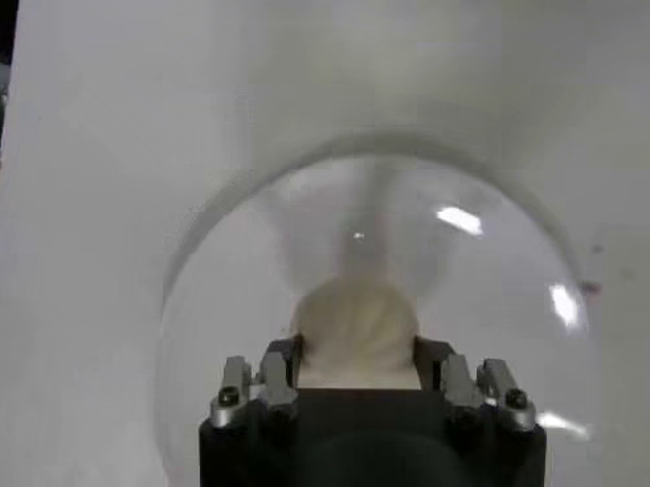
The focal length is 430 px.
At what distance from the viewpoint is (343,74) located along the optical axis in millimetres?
326

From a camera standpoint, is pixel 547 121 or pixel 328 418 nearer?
pixel 328 418

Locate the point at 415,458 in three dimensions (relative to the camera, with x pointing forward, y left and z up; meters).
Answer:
(0.125, -0.026, -0.063)

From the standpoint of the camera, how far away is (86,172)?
31.9 centimetres

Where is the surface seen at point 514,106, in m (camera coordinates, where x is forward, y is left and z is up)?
(0.334, -0.148, 0.107)

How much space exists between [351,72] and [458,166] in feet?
0.357

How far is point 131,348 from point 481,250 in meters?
0.268

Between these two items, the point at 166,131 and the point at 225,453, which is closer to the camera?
the point at 225,453

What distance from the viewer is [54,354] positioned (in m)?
0.322

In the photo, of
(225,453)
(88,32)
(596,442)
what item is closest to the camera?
(225,453)

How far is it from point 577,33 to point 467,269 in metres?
0.207

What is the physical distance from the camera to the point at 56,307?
12.63 inches

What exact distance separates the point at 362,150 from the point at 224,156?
103 mm

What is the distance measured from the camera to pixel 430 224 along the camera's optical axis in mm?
311

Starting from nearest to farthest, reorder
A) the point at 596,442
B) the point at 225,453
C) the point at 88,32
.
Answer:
the point at 225,453 < the point at 88,32 < the point at 596,442

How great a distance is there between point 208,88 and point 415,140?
15.9 centimetres

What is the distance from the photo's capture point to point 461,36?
32.9 cm

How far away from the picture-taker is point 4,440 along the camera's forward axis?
0.321 meters

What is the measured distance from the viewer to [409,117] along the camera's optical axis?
33.0 centimetres

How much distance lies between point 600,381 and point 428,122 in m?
0.253

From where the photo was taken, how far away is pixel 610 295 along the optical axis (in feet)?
1.134

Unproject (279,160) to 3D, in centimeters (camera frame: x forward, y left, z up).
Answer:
(32.6, 3.3, 6.2)
